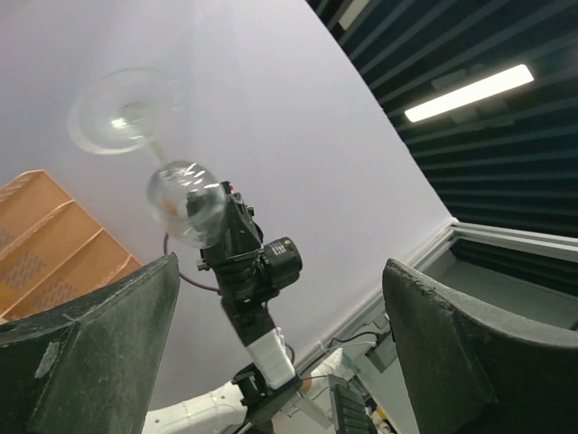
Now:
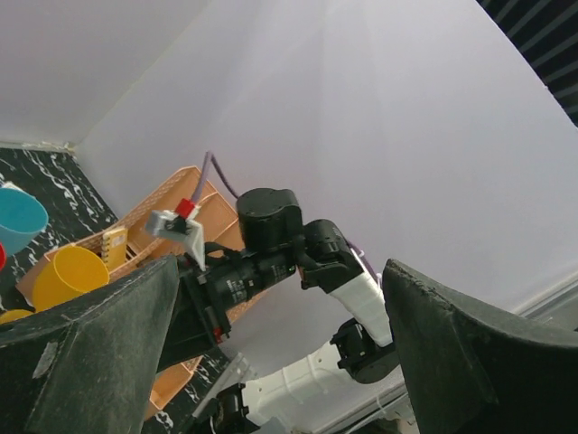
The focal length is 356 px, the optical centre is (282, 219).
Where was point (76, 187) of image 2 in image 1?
out of view
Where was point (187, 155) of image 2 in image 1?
[30, 157]
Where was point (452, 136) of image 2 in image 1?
[314, 146]
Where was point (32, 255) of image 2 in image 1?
out of view
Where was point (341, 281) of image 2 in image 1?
moved
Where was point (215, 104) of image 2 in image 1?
[66, 100]
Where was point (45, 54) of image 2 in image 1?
out of view
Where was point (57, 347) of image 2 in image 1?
on the gripper
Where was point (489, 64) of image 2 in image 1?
[341, 85]
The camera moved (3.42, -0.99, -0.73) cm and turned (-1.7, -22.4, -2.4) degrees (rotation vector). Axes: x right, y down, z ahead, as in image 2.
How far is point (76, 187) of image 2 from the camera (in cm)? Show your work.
Same point in image 1: out of view, so can't triangulate
Depth ≈ 88.1 cm
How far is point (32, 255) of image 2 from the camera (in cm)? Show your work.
Same point in image 1: out of view, so can't triangulate
Depth ≈ 65.4 cm
